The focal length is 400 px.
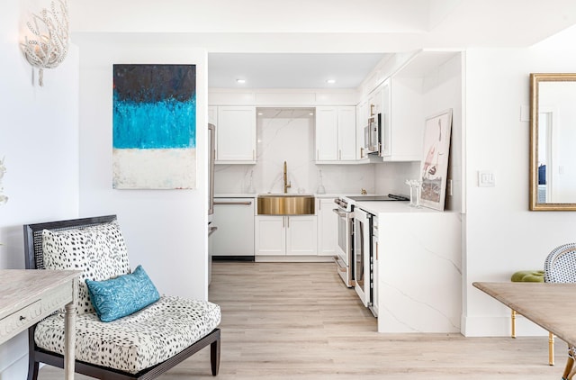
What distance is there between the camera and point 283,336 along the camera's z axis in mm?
3057

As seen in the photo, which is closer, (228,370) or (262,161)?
(228,370)

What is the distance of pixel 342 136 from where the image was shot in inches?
229

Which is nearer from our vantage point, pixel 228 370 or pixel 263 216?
pixel 228 370

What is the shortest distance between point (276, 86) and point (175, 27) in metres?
2.90

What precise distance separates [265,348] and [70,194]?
5.87 ft

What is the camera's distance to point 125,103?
303 cm

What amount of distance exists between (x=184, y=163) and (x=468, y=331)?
2.49 meters

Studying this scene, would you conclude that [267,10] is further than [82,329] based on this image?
Yes

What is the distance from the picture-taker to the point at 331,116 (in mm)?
5801

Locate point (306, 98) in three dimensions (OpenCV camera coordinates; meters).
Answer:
(0.26, -1.31, 5.78)

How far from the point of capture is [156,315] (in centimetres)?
231

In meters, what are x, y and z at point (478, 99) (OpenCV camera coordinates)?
(1.44, -0.68, 3.05)

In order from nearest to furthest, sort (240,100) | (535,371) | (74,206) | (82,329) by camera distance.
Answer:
(82,329), (535,371), (74,206), (240,100)

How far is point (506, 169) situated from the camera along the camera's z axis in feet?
10.0

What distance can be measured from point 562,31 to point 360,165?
3480mm

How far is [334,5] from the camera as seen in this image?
9.18ft

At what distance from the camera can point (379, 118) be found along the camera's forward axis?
427cm

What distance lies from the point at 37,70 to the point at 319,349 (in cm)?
257

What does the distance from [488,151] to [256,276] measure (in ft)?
9.78

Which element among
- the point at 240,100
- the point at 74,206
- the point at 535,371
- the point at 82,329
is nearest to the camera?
the point at 82,329

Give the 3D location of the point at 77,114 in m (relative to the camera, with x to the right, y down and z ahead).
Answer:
(-1.57, -0.56, 3.02)

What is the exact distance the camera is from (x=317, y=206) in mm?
5738
